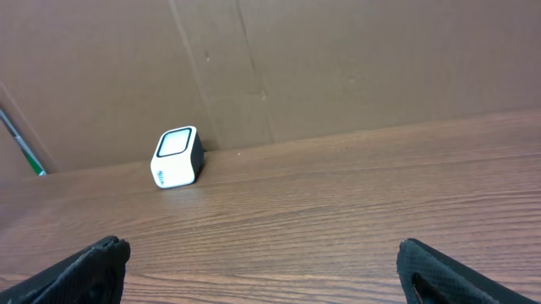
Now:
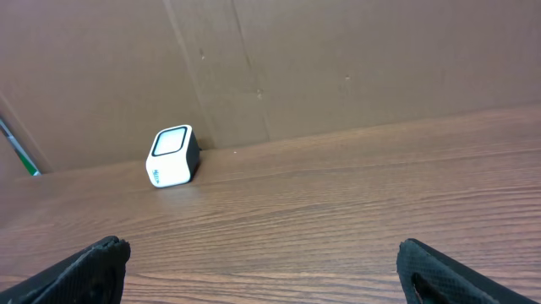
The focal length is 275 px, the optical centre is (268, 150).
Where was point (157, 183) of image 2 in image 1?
[162, 184]
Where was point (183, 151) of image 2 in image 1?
[187, 152]
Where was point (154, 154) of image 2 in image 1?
[159, 155]
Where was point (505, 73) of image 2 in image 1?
[511, 75]
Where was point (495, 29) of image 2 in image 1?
[501, 32]
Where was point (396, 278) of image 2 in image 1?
[398, 280]
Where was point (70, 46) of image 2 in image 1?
[77, 47]
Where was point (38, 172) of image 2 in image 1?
[44, 172]
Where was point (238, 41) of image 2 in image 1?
[243, 43]
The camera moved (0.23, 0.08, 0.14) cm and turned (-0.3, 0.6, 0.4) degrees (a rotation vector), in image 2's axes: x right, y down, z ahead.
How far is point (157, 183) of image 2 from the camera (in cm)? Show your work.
In image 1: (162, 184)
Lens distortion: small
Without the rotation = (162, 184) rotated by (0.3, -0.6, -0.4) degrees = (159, 183)
Parallax in x = 159 - 157 = 2 px, too small to triangulate
Depth ~ 56.8 cm
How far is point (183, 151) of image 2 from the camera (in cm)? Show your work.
In image 1: (187, 152)
Lens distortion: small
Without the rotation = (187, 152) rotated by (0.3, -0.6, -0.4) degrees = (184, 151)
Parallax in x = 184 - 183 = 1 px, too small to triangulate
Depth ~ 56.0 cm
